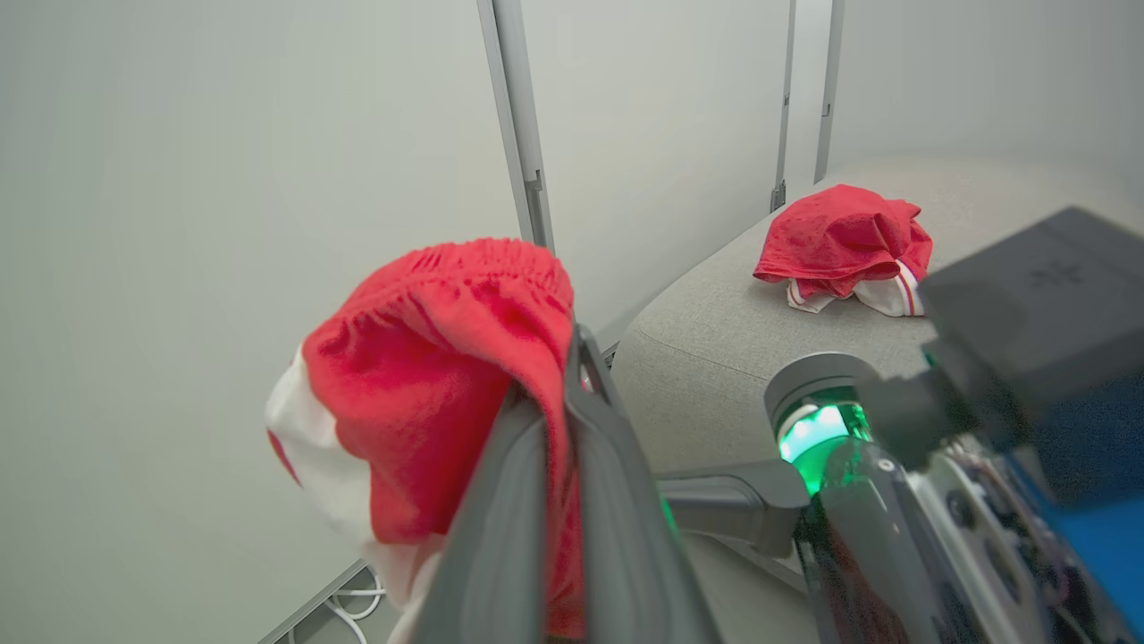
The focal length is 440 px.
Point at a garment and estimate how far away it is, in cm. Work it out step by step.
Location: (847, 244)
Edges: (838, 298), (852, 186)
Size in the image = √((852 - 838)² + (298 - 186)²) = 113 px
Actual size ≈ 11.7 cm
Depth = focal length × actual size / size in the image = 440 × 11.7 / 113 = 45.6 cm
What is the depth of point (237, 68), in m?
0.396
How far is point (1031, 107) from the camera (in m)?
0.906
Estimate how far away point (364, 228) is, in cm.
51.6
